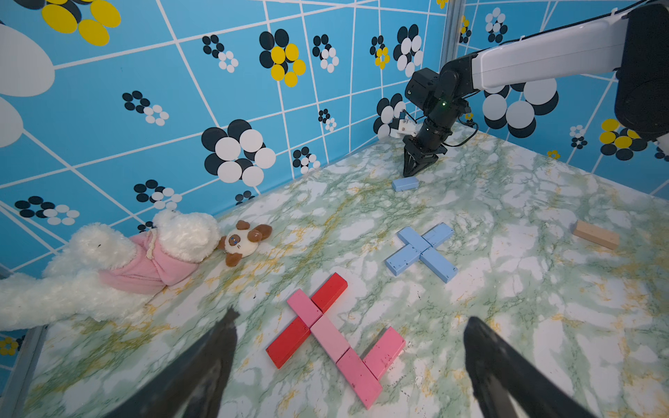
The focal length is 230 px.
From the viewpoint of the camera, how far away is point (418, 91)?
504 mm

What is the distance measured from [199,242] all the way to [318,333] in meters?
0.252

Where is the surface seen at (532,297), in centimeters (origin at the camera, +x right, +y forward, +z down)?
(29.9, 37.6, 15.3)

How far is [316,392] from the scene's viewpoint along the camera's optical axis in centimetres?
31.5

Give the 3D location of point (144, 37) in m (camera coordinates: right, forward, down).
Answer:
(-0.348, 0.403, -0.256)

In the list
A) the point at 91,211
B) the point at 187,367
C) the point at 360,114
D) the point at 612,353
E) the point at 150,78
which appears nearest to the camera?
the point at 187,367

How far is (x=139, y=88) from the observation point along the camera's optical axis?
0.429 meters

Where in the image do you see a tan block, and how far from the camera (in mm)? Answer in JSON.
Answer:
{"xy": [595, 235], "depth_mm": 431}

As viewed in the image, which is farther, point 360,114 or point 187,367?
point 360,114

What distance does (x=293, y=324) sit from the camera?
0.368 meters

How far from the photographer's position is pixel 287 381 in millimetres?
326

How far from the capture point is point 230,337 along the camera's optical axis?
9.4 centimetres

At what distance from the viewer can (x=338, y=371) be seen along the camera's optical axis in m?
0.328

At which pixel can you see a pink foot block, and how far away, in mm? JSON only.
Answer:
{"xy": [383, 347], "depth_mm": 332}

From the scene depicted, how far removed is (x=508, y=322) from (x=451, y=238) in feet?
0.523

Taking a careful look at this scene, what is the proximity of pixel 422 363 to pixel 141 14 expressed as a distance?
67.5 cm

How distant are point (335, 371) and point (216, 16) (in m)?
0.610

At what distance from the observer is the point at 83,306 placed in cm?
34.6

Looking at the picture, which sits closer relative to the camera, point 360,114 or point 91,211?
point 91,211
